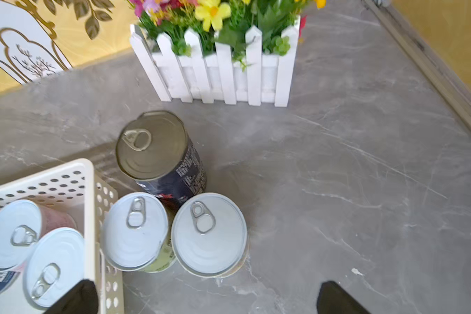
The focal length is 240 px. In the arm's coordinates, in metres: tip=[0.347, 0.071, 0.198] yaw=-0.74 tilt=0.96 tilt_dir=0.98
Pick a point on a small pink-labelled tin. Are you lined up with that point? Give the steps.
Small pink-labelled tin: at (21, 223)
Spot straight below the gripper: (237, 292)
Offset right in the image ≈ -0.243 m
Offset up in the image ≈ 0.063 m
Image right, in the arm's axes = (cos(yaw), sin(yaw)) = (cos(-0.74), sin(-0.74)) = (0.738, -0.674)
Image up, in the arm's axes = (-sin(yaw), cos(yaw)) = (0.674, 0.738)
Move = offset right × image right + offset up × image up = -0.243 × (0.738, -0.674) + 0.063 × (0.674, 0.738) = (-0.137, 0.210) m
New position = tip + move = (0.347, 0.071) + (-0.137, 0.210) = (0.210, 0.281) m
Length of the move = √((-0.137)² + 0.210²) = 0.251 m
Lined up (within 0.02 m)? 0.251 ≥ 0.02, so no
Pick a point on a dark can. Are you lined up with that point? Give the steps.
Dark can: at (157, 154)
Spot straight below the gripper: (237, 292)
Offset right in the image ≈ -0.062 m
Offset up in the image ≈ 0.107 m
Image right, in the arm's axes = (cos(yaw), sin(yaw)) = (cos(-0.74), sin(-0.74)) = (0.738, -0.674)
Image up, in the arm's axes = (-sin(yaw), cos(yaw)) = (0.674, 0.738)
Move = offset right × image right + offset up × image up = -0.062 × (0.738, -0.674) + 0.107 × (0.674, 0.738) = (0.026, 0.121) m
New position = tip + move = (0.347, 0.071) + (0.026, 0.121) = (0.373, 0.192) m
Length of the move = √(0.026² + 0.121²) = 0.124 m
Lined up (within 0.02 m)? 0.124 ≥ 0.02, so no
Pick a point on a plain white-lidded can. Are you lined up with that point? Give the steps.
Plain white-lidded can: at (210, 239)
Spot straight below the gripper: (237, 292)
Offset right in the image ≈ -0.019 m
Offset up in the image ≈ 0.042 m
Image right, in the arm's axes = (cos(yaw), sin(yaw)) = (cos(-0.74), sin(-0.74)) = (0.738, -0.674)
Image up, in the arm's axes = (-sin(yaw), cos(yaw)) = (0.674, 0.738)
Move = offset right × image right + offset up × image up = -0.019 × (0.738, -0.674) + 0.042 × (0.674, 0.738) = (0.014, 0.044) m
New position = tip + move = (0.347, 0.071) + (0.014, 0.044) = (0.361, 0.115) m
Length of the move = √(0.014² + 0.044²) = 0.046 m
Lined up (within 0.02 m)? 0.046 ≥ 0.02, so no
